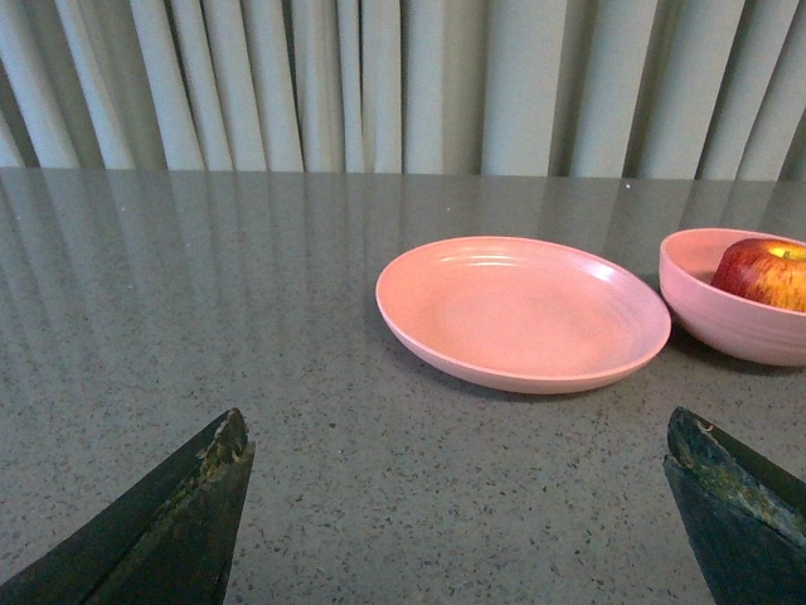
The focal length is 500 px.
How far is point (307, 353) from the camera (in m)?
0.325
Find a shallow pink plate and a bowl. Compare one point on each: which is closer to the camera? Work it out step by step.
Shallow pink plate: at (510, 314), depth ≈ 36.5 cm
Bowl: at (751, 330), depth ≈ 28.4 cm
Compare the depths: 28.4 < 36.5
Closer to the camera: bowl
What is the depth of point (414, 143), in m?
0.704
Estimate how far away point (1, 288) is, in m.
0.398
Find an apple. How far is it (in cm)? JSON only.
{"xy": [762, 270], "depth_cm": 31.0}
